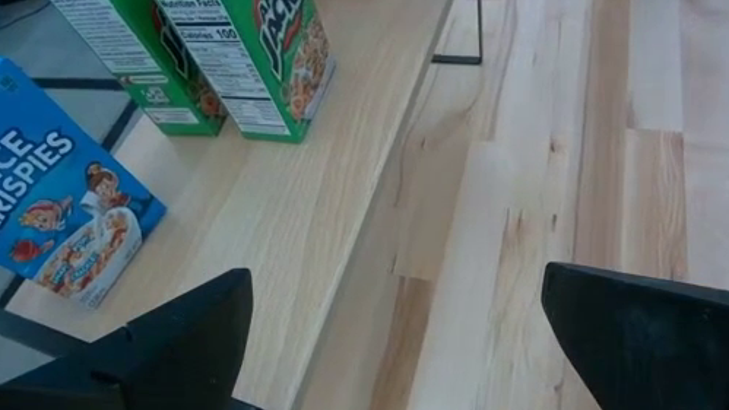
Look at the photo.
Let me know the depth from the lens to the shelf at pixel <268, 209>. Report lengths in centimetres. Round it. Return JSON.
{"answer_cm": 27}
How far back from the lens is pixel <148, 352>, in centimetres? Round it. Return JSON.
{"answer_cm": 7}
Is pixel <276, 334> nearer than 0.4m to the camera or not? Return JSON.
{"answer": true}
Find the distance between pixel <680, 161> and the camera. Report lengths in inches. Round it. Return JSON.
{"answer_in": 16}
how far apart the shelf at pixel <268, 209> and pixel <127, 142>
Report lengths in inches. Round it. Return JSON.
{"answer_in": 5}
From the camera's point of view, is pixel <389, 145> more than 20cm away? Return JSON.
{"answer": true}
